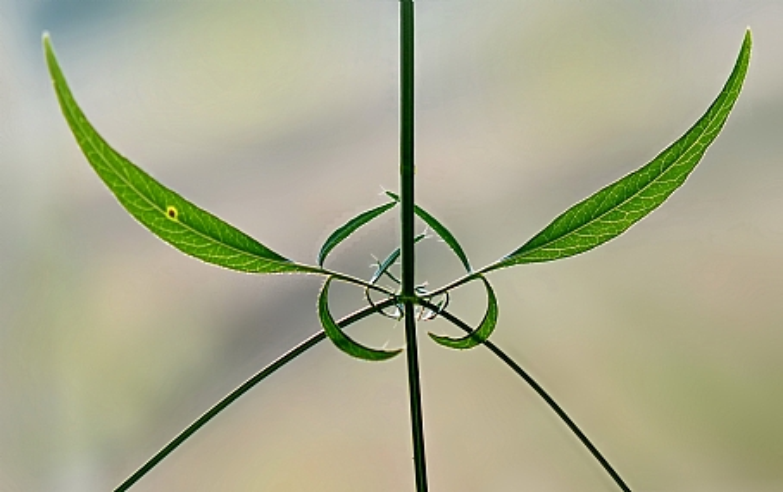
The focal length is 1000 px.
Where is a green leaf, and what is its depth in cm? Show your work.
Pixel: (164, 201)
Endpoints: (43, 45), (319, 270)
Size in the image = sqrt((319 - 43)^2 + (270 - 45)^2) = 356 px
Actual size ≈ 6.5 cm
Depth = focal length * actual size / size in the image = 1000 * 6.5 / 356 = 18.3 cm
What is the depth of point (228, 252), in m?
0.195
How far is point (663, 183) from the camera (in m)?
0.199
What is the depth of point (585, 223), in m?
0.204
